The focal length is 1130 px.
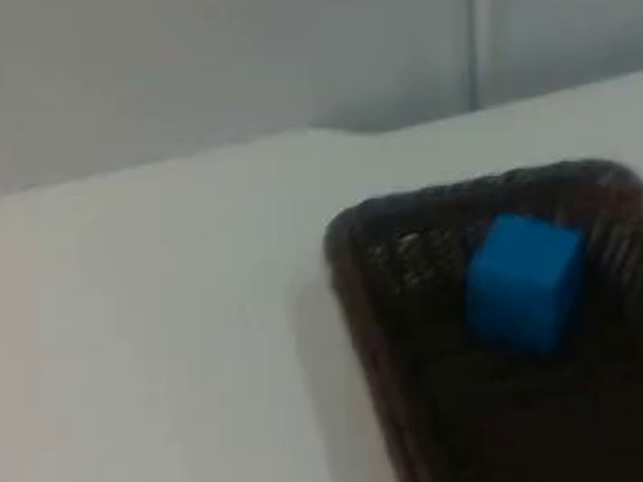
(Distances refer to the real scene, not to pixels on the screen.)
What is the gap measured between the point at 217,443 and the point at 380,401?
0.122 metres

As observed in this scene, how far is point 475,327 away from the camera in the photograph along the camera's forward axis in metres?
0.636

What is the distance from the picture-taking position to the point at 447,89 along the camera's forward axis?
0.859 metres

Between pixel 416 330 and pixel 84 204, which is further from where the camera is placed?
pixel 84 204

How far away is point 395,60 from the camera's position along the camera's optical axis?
0.829 m

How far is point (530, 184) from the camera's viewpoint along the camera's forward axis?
0.660m

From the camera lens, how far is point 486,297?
61.5 centimetres

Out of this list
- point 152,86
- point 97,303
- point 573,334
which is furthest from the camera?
point 152,86

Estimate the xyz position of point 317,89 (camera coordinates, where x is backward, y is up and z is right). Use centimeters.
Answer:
(-82.7, 10.8, -0.2)

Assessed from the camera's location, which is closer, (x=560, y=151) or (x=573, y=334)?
(x=573, y=334)

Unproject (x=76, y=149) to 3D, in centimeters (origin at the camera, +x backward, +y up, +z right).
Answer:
(-80.4, 6.2, -16.7)

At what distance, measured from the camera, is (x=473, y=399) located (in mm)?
608

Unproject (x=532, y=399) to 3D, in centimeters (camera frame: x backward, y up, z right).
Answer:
(-60.4, -8.5, 11.4)

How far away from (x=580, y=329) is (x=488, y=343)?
0.054 meters

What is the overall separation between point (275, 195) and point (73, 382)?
0.198m

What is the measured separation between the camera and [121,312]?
2.327 feet

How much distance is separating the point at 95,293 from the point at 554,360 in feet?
0.957

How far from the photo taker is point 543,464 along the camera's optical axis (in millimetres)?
569

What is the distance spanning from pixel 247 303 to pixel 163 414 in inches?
3.84

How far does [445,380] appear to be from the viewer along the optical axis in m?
0.621

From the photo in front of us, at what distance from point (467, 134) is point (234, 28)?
180 millimetres

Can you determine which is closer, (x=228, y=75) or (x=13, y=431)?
(x=13, y=431)

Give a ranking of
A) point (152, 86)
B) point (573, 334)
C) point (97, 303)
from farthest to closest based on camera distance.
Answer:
point (152, 86) → point (97, 303) → point (573, 334)
